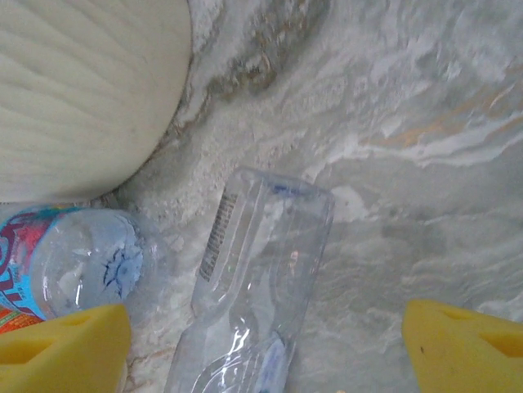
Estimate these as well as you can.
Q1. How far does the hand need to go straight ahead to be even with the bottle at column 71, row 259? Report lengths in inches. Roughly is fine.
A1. I'd say 2 in.

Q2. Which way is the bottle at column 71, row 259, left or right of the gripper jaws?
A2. That's left.

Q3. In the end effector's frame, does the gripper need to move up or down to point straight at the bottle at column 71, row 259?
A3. Shift down.

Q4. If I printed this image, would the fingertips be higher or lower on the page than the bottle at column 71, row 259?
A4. The fingertips are lower in the image.

